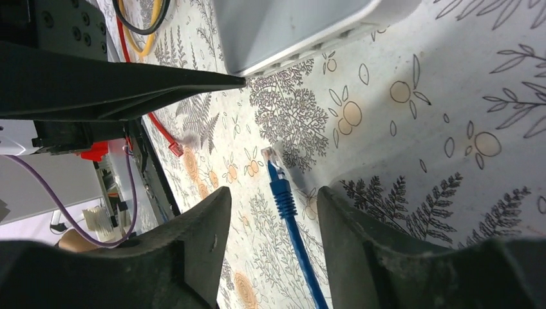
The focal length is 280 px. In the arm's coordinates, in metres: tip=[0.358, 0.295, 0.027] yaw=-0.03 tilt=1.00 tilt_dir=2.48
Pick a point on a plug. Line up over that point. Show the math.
Plug: pixel (272, 156)
Where the gripper would land: (304, 180)
Gap right in the image ~ -0.024 m
Gap up in the image ~ 0.009 m
Image right, in the arm's axes = (cos(yaw), sin(yaw)) = (cos(-0.03), sin(-0.03)) = (1.000, -0.030)
Image up, in the arm's axes = (-sin(yaw), cos(yaw)) = (0.030, 1.000)
Move = gap right * image right + gap up * image up = -0.024 * (1.000, -0.030) + 0.009 * (0.030, 1.000) = (-0.024, 0.010) m
New position = tip + move = (0.358, 0.295) + (-0.024, 0.010) = (0.334, 0.305) m
Distance to move = sqrt((-0.024)**2 + 0.010**2) = 0.026 m
Already lined up (within 0.02 m)? 0.026 >= 0.02, so no
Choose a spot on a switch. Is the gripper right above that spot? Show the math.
Switch: pixel (290, 32)
Where the gripper would land: (304, 180)
Gap right in the image ~ 0.010 m, ignoring height (the point only appears left of the landing spot because of the viewpoint)
Gap up in the image ~ 0.077 m
Image right, in the arm's axes = (cos(yaw), sin(yaw)) = (cos(-0.03), sin(-0.03)) = (1.000, -0.030)
Image up, in the arm's axes = (-sin(yaw), cos(yaw)) = (0.030, 1.000)
Move = gap right * image right + gap up * image up = 0.010 * (1.000, -0.030) + 0.077 * (0.030, 1.000) = (0.012, 0.077) m
New position = tip + move = (0.358, 0.295) + (0.012, 0.077) = (0.370, 0.372) m
Distance to move = sqrt(0.012**2 + 0.077**2) = 0.078 m
Lined up (within 0.02 m)? 0.078 >= 0.02, so no
